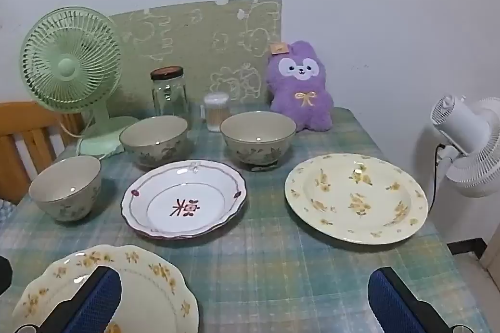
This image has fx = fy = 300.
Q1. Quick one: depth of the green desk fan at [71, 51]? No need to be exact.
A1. 42 centimeters.

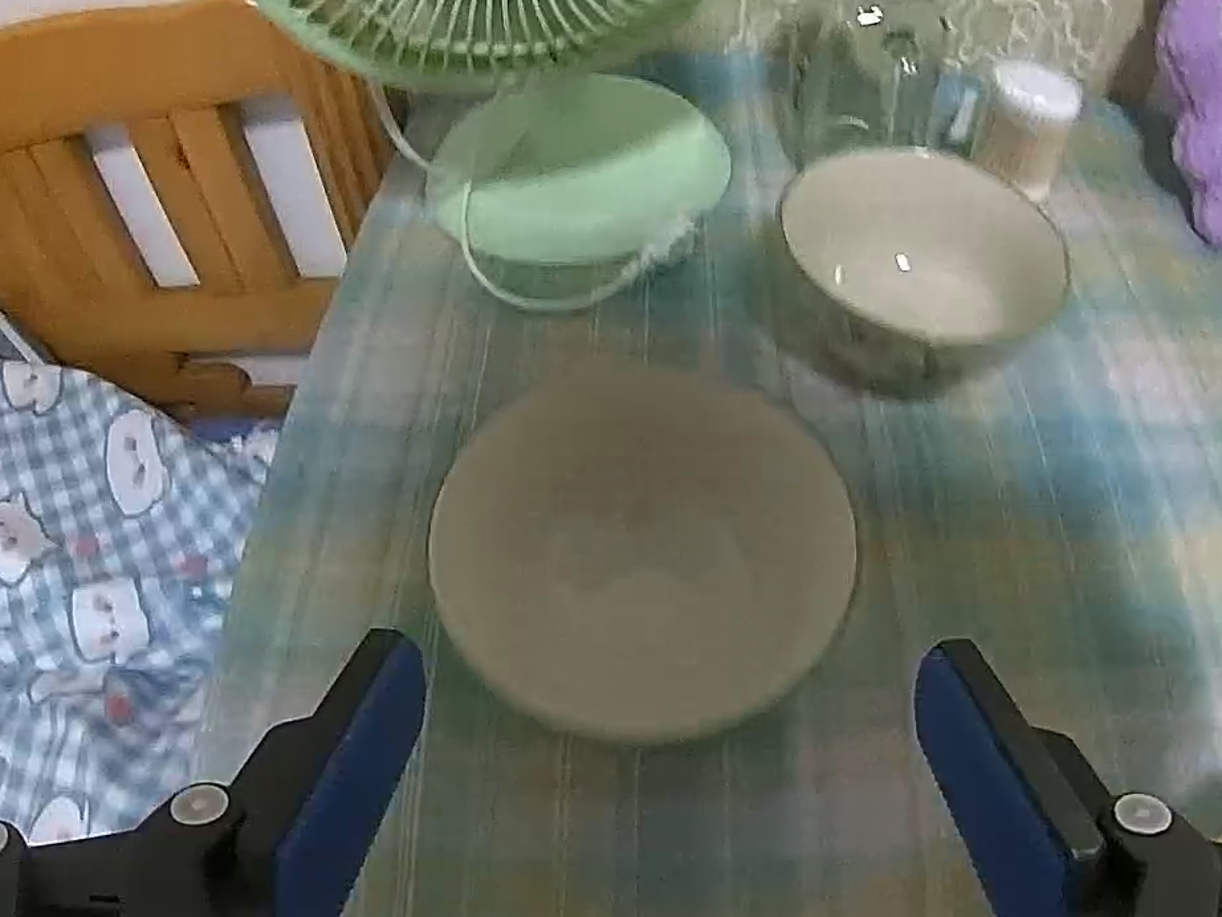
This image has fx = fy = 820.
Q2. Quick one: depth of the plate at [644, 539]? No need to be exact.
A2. 28 centimeters.

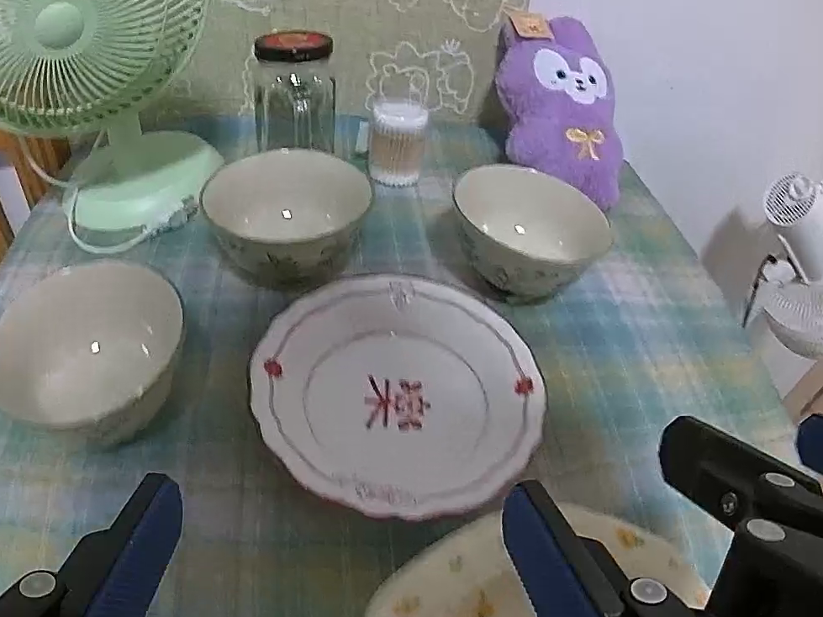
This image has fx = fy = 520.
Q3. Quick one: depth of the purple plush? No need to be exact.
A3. 44 centimeters.

